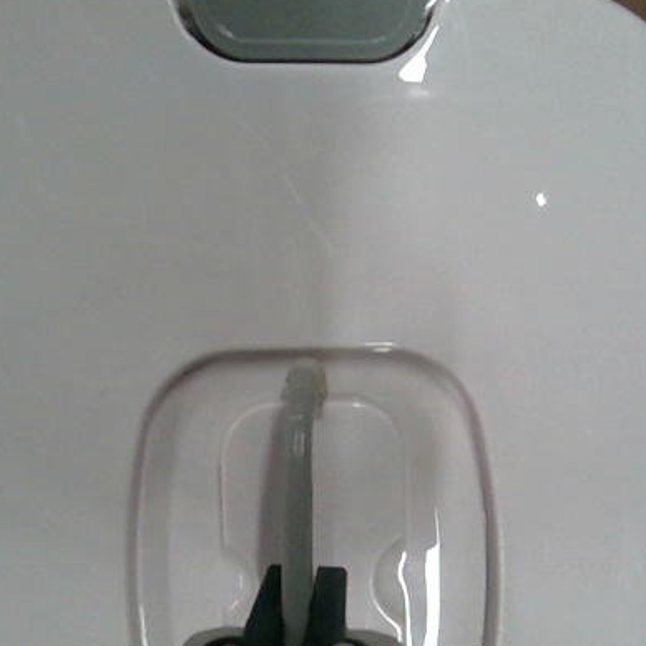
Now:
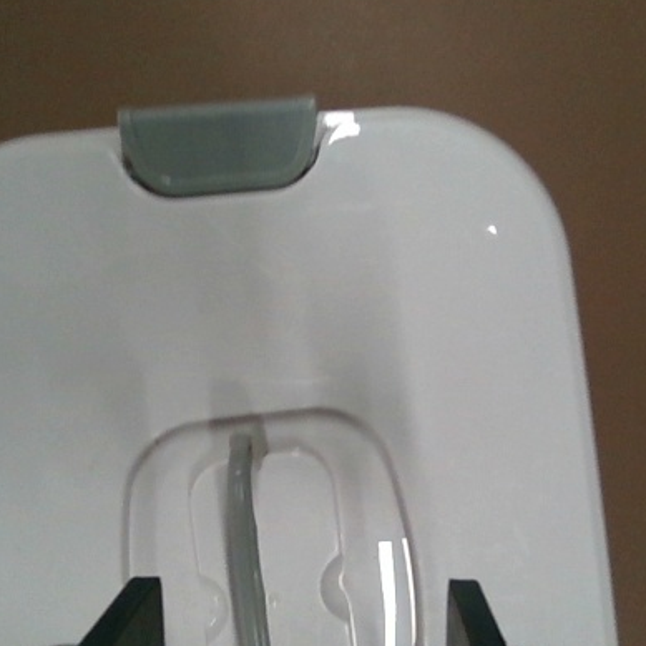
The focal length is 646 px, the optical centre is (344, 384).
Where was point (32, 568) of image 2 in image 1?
[15, 515]
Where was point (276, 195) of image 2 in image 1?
[369, 70]
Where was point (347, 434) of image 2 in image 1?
[428, 387]
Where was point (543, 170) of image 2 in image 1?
hidden
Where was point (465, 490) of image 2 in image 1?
[568, 474]
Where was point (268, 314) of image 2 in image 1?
[343, 224]
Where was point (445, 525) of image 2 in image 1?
[538, 515]
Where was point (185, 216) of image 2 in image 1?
[250, 87]
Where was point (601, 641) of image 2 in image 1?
out of view
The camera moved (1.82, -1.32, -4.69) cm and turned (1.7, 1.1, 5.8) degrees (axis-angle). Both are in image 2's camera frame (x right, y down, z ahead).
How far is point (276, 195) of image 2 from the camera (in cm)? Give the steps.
In image 1: (369, 70)
Lens distortion: small
Corrected for the turn = (369, 70) rotated by (-1.7, -1.1, -5.8) degrees = (326, 93)
Parallax in y = 93 - 195 = -102 px
Pixels from centre = 93 - 384 = -291 px
Depth = (focal length × move down - pixels from centre × move ahead) / parallax = (646 × (-1.32) - (-291) × (-4.69)) / (-102) = (-852.72 - 1364.79) / (-102) = -2217.51 / (-102) = 21.7 cm
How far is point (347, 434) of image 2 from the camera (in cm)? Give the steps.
In image 1: (428, 387)
Lens distortion: small
Corrected for the turn = (428, 387) rotated by (-1.7, -1.1, -5.8) degrees = (416, 398)
Parallax in x = 416 - 347 = 69 px
Pixels from centre = 416 - 344 = 72 px
Depth = (focal length × move right - pixels from centre × move ahead) / parallax = (646 × 1.82 - 72 × (-4.69)) / 69 = (1175.72 - (-337.68)) / 69 = 1513.4 / 69 = 21.9 cm
